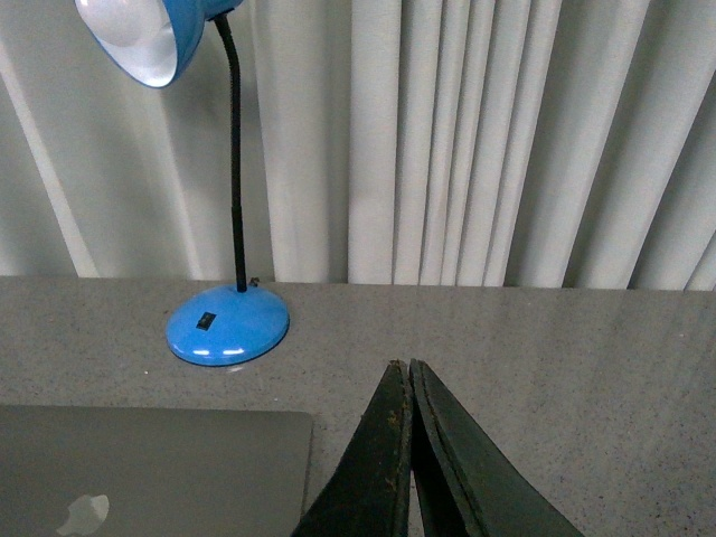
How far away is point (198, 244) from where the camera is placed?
1.939ft

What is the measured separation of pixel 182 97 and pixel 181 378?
306 mm

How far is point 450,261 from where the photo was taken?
0.596 meters

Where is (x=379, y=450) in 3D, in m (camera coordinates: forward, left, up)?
(0.069, -0.003, -0.028)

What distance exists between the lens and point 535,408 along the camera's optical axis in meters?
0.421

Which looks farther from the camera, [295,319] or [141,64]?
[295,319]

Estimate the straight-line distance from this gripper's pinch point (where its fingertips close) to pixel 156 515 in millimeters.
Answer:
312

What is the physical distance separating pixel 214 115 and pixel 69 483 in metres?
0.393

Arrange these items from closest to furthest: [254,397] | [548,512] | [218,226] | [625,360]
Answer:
[548,512]
[254,397]
[625,360]
[218,226]

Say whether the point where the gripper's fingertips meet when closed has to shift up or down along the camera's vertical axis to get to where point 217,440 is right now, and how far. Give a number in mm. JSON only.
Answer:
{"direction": "down", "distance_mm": 120}

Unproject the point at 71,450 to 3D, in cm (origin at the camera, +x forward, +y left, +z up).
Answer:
(37.0, 24.1, -14.8)

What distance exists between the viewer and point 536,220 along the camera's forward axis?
58.7cm

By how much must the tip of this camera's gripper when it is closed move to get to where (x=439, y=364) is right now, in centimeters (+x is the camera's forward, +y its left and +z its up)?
(37.4, -7.8, -7.4)

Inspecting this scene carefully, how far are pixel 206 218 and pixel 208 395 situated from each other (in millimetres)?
242

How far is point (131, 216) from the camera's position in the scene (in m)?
0.608

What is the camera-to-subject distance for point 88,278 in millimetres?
623

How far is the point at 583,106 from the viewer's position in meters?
0.486

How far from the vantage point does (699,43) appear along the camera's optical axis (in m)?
0.437

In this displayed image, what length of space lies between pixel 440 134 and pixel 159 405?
1.322ft

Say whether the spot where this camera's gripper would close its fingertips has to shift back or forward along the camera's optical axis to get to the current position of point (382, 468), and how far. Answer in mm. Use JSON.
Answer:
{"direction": "back", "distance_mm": 35}

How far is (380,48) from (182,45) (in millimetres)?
199

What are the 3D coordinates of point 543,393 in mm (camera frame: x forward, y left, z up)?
(438, -182, -118)

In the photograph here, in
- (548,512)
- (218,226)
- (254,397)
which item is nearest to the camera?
(548,512)

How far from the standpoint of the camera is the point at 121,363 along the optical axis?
18.62 inches

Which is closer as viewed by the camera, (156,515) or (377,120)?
(156,515)

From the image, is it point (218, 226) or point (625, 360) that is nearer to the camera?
point (625, 360)

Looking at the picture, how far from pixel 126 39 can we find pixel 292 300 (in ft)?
1.098
